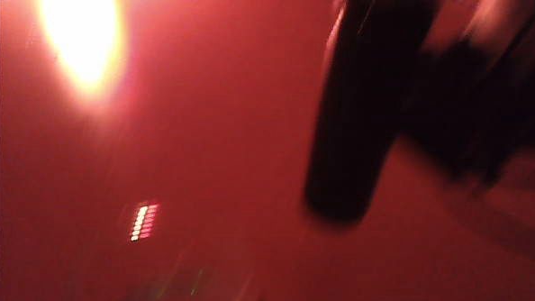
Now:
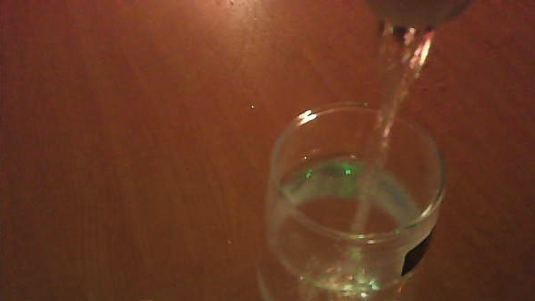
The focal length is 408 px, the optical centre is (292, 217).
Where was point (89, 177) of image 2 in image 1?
out of view
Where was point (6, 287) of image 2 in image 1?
out of view
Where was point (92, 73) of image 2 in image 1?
out of view
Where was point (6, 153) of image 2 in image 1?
out of view
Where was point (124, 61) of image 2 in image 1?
out of view
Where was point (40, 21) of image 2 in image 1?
out of view
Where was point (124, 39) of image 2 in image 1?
out of view
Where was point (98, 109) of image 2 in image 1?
out of view
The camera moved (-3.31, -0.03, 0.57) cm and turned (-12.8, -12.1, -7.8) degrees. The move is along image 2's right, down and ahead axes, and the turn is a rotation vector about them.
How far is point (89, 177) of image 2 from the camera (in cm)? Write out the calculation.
Same point in image 1: out of view, so can't triangulate
Estimated depth ≈ 42.1 cm
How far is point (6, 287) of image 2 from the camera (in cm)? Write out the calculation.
Same point in image 1: out of view, so can't triangulate
Estimated depth ≈ 35.9 cm
